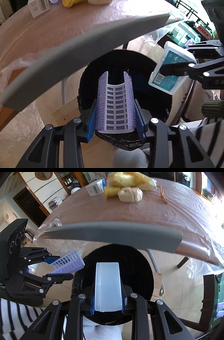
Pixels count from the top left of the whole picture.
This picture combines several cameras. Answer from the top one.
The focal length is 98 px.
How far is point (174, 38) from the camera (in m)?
0.553
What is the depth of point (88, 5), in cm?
14.4
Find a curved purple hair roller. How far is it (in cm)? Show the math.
Location: (115, 102)
Edges: (97, 102), (134, 102)
Apparent size = 134 − 97 = 37 px
Actual size ≈ 3.8 cm
Depth = focal length × actual size / apparent size = 98 × 3.8 / 37 = 10.1 cm
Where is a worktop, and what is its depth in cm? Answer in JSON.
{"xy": [68, 28], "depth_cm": 10.7}
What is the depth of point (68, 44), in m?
0.073
